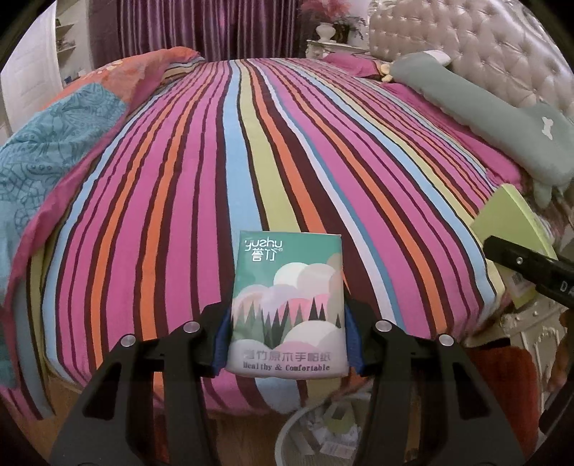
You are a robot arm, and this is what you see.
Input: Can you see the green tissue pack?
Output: Yes.
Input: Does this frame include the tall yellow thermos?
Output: No.
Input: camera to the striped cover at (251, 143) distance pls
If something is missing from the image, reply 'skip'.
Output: 0.321 metres.
